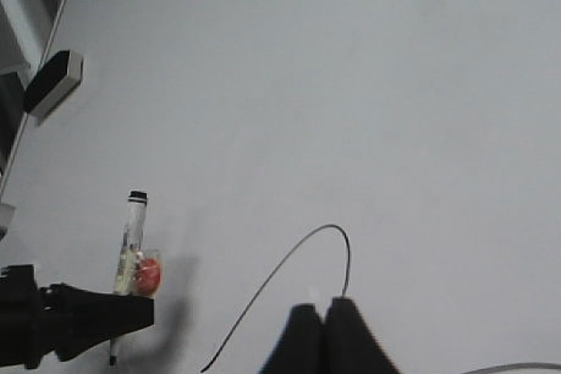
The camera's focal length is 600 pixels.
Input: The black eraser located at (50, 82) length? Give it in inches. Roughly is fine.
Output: Approx. 4 in
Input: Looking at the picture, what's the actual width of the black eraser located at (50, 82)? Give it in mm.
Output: Approx. 51 mm
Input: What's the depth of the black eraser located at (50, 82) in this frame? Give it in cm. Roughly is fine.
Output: Approx. 74 cm
